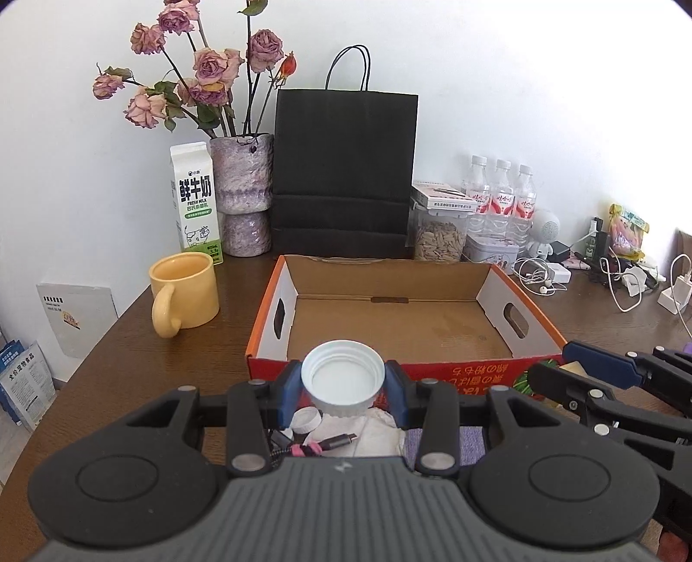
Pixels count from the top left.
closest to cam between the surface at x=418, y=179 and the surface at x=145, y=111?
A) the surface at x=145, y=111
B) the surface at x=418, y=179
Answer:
A) the surface at x=145, y=111
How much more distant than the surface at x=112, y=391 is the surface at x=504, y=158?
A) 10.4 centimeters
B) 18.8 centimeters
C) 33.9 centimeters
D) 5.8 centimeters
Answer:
C) 33.9 centimeters
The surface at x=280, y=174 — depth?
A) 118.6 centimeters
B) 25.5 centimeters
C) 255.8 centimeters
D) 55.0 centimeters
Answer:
D) 55.0 centimeters
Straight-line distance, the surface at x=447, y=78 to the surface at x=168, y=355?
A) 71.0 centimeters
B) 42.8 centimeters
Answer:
A) 71.0 centimeters
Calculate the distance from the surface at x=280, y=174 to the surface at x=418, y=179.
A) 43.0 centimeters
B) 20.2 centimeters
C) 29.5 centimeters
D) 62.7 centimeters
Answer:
C) 29.5 centimeters
